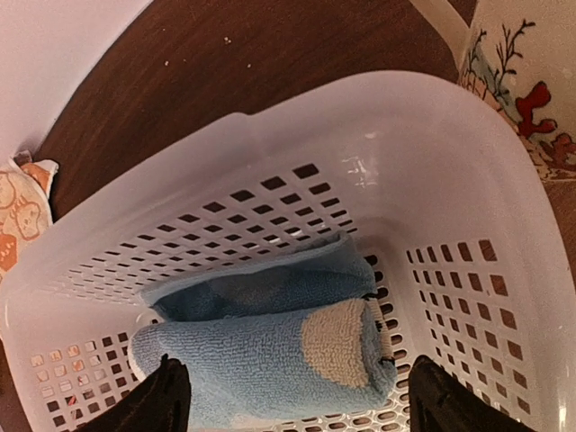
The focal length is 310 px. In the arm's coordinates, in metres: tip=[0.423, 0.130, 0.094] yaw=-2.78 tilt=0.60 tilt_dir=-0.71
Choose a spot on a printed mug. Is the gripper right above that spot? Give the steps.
Printed mug: at (515, 56)
Going straight down, the gripper lands at: (313, 357)
Gap right in the picture ≈ 0.070 m
Gap up in the picture ≈ 0.092 m
Picture right, in the arm's axes = (cos(yaw), sin(yaw)) = (cos(-2.78), sin(-2.78)) = (-0.935, -0.354)
Picture up, in the arm's axes = (-sin(yaw), cos(yaw)) = (0.354, -0.935)
Move = gap right × picture right + gap up × picture up = 0.070 × (-0.935, -0.354) + 0.092 × (0.354, -0.935) = (-0.033, -0.111) m
Goal = tip + move = (0.423, 0.130) + (-0.033, -0.111) = (0.390, 0.019) m
Distance to move = √((-0.033)² + (-0.111)²) = 0.116 m
Lined up (within 0.02 m)? 0.116 ≥ 0.02, so no
